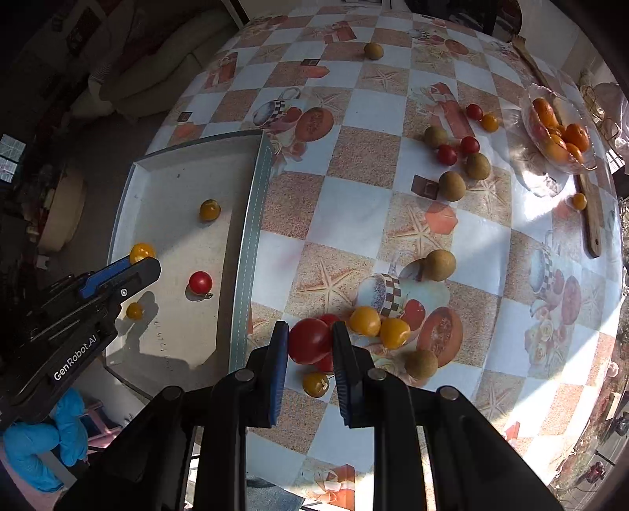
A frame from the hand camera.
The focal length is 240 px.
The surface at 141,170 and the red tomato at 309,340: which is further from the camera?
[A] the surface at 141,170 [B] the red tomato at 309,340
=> A
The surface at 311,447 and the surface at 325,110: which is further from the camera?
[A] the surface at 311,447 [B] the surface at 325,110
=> B
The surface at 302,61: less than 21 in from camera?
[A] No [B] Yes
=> B
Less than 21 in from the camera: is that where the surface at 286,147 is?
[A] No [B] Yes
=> B
